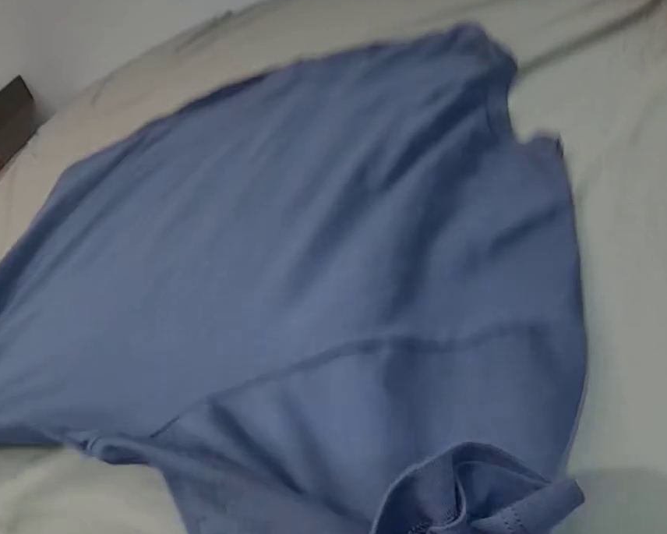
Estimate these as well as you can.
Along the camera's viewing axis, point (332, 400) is 20.7 cm out.
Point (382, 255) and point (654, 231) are 16.4 cm apart.
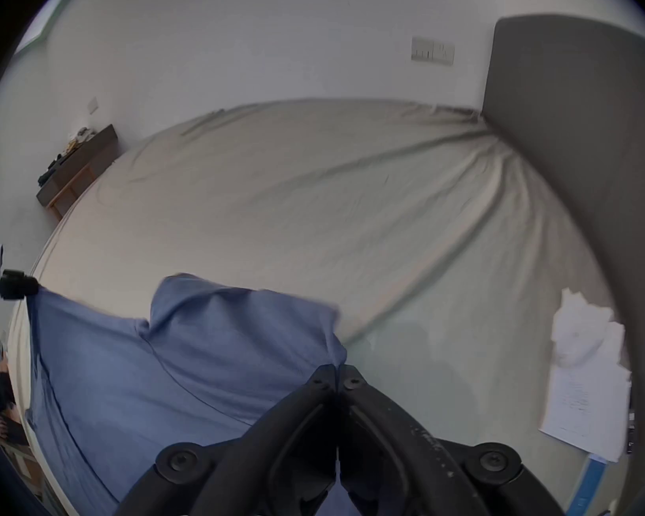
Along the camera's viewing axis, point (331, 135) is 55.5 cm out.
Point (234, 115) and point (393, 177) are 93.5 cm apart.
